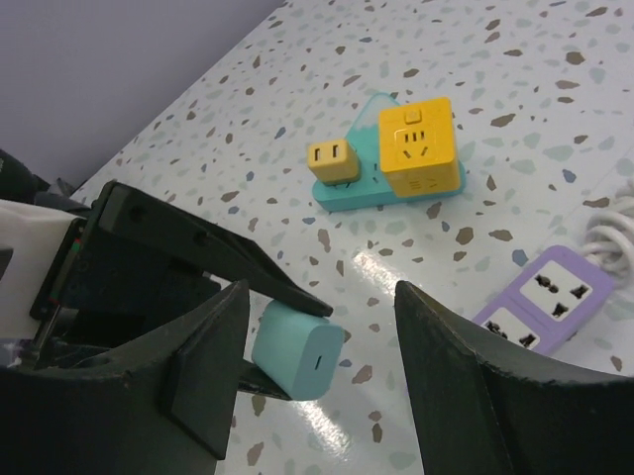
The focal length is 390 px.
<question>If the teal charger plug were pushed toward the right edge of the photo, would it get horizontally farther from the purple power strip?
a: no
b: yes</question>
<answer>a</answer>
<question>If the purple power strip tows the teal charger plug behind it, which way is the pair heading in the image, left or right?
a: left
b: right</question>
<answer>b</answer>
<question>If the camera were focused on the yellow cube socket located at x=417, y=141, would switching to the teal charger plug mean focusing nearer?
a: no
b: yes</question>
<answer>b</answer>
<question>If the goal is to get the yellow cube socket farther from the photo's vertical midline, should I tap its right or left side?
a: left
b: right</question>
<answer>a</answer>
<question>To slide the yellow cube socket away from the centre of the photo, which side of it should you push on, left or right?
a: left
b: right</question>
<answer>a</answer>
